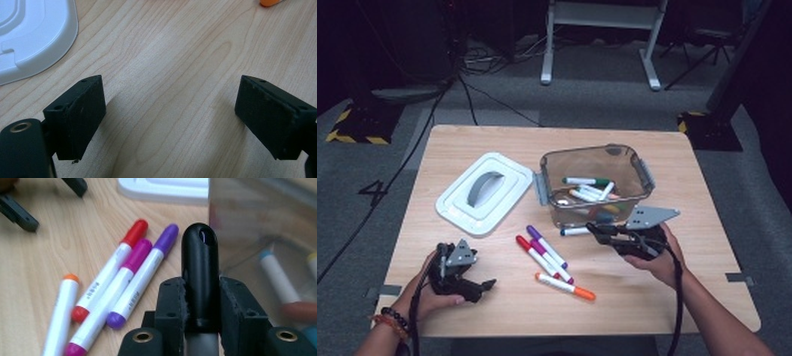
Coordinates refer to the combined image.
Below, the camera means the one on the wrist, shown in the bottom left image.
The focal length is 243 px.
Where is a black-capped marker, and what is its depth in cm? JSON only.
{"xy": [200, 268], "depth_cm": 10.7}
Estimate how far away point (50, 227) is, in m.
0.285
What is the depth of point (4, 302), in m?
0.216
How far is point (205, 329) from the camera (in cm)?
9.5
